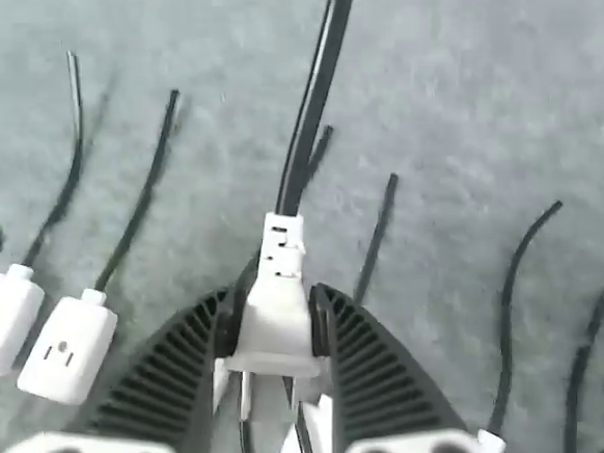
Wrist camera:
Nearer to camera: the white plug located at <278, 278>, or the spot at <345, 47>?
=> the white plug located at <278, 278>
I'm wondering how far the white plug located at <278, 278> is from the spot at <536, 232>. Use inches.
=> 7.9in
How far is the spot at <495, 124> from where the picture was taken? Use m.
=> 0.294m
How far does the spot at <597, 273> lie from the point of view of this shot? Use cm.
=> 25.8cm
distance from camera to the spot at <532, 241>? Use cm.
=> 26.6cm
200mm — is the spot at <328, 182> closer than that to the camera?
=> no
